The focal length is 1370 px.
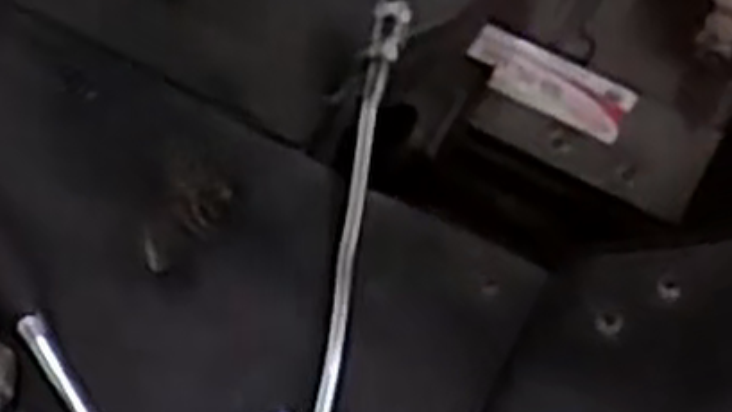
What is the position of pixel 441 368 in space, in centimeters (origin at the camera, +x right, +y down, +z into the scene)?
(3.2, 7.0, 59.0)

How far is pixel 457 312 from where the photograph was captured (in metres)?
0.596

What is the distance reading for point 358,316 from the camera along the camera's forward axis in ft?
1.938

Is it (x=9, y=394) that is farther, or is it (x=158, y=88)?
(x=158, y=88)

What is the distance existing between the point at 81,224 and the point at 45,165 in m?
0.036

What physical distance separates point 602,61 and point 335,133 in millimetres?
199

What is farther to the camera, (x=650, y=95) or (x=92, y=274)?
(x=650, y=95)

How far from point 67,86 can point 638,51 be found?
0.325 metres

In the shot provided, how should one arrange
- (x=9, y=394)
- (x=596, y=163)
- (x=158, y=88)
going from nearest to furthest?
(x=9, y=394)
(x=158, y=88)
(x=596, y=163)

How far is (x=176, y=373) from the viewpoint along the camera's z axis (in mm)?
595

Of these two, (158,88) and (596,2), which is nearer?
(158,88)

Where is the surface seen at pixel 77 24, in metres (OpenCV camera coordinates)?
(-0.147, -0.092, 0.700)

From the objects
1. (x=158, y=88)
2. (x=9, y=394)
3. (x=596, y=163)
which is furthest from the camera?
(x=596, y=163)

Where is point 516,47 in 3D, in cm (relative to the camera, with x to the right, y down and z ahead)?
(8.5, -8.9, 78.4)

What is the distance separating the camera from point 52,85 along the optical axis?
2.145 ft

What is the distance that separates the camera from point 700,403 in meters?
0.578

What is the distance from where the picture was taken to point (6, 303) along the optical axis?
0.593 m

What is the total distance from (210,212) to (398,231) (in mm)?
83

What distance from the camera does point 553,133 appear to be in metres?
0.762

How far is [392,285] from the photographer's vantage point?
594mm

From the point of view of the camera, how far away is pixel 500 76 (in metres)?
0.770

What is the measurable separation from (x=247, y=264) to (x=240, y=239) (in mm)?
12

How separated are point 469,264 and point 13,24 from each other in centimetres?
24.9
